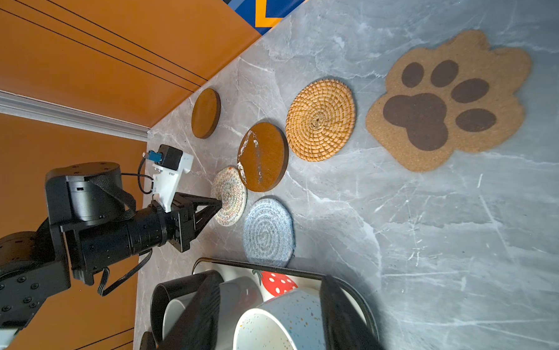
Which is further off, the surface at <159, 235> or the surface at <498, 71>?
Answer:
surface at <159, 235>
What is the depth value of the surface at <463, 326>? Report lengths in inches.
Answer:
7.4
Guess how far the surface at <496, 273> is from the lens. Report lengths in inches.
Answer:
7.0
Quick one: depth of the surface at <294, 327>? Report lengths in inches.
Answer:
7.4
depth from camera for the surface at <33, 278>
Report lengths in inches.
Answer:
8.2
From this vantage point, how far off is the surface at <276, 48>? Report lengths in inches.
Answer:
14.3
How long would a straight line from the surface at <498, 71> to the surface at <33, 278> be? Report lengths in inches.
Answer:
18.5
